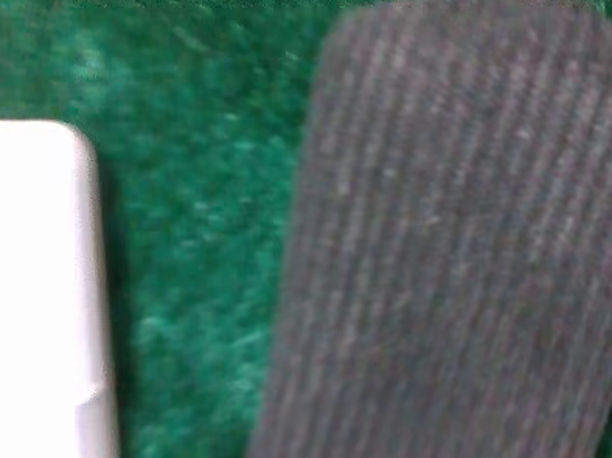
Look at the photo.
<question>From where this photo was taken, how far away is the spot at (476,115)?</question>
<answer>Roughly 12.9 centimeters.</answer>
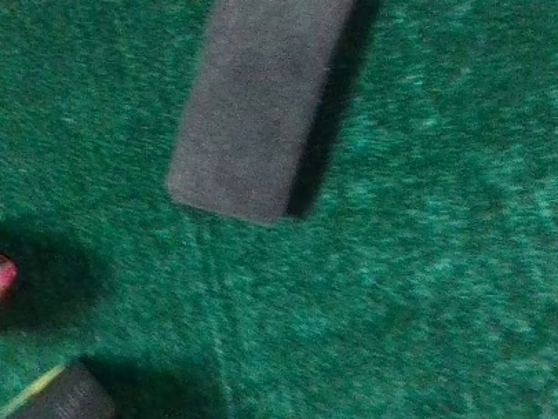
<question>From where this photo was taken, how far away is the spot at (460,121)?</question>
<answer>Roughly 37.6 centimeters.</answer>
